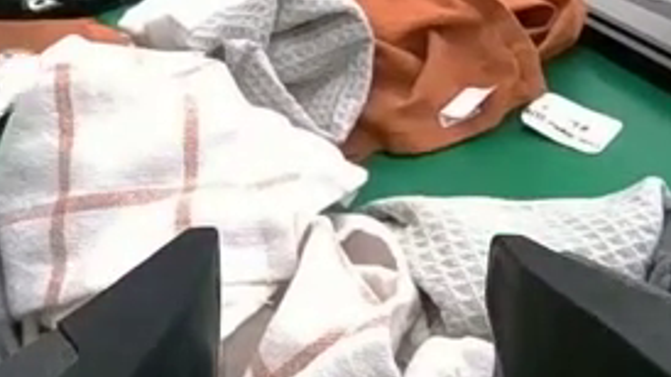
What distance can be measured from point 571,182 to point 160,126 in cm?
22.4

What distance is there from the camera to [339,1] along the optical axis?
44.9 cm

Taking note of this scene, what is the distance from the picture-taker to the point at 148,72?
0.357 m

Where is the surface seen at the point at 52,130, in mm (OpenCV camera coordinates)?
(-122, -25, 333)

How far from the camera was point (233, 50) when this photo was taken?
1.419 feet

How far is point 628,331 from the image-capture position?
0.252ft

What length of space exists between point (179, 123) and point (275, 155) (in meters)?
0.043

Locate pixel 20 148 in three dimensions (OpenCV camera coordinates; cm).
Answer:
(-13.5, -1.7, 33.2)

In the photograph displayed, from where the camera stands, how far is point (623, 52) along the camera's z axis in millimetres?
507

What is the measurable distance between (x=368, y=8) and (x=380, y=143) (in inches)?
3.31

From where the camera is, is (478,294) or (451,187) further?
(451,187)

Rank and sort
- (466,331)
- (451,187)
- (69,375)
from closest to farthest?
(69,375), (466,331), (451,187)

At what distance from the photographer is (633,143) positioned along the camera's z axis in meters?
0.451

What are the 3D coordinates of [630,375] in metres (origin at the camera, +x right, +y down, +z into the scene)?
(0.026, 0.017, 0.074)

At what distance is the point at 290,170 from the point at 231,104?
4.0 cm

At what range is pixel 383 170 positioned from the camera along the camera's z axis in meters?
0.461

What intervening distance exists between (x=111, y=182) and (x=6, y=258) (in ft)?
0.166

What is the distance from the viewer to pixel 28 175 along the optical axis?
326 millimetres

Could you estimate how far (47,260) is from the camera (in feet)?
1.014

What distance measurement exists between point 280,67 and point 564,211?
0.611ft

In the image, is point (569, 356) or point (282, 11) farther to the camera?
point (282, 11)

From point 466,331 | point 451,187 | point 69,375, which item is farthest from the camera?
point 451,187
